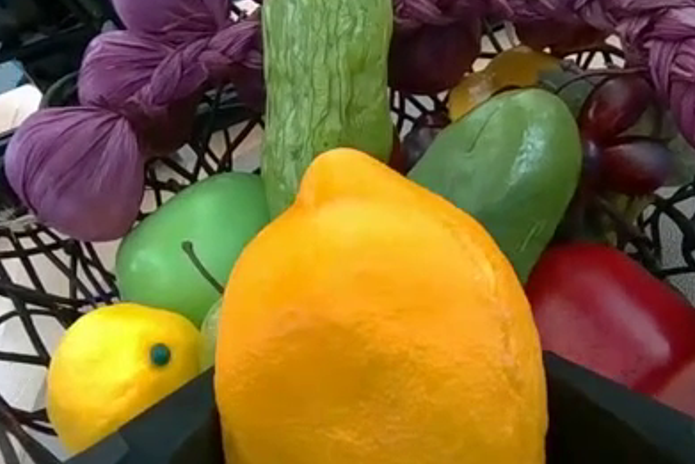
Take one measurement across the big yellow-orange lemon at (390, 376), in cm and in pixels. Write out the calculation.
Real size ≈ 4.8 cm
Edge pixels: (215, 376), (544, 376)
Apparent size = 544 − 215 = 329 px
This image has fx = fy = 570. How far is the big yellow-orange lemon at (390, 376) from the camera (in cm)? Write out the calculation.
Distance = focal length × real size ÷ apparent size = 570 × 4.8 ÷ 329 = 8.3 cm
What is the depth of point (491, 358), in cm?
7.8
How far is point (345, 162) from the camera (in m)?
0.094
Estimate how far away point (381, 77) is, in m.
0.187
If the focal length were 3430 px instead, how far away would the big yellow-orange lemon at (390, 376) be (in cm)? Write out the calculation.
Distance = focal length × real size ÷ apparent size = 3430 × 4.8 ÷ 329 = 50.0 cm
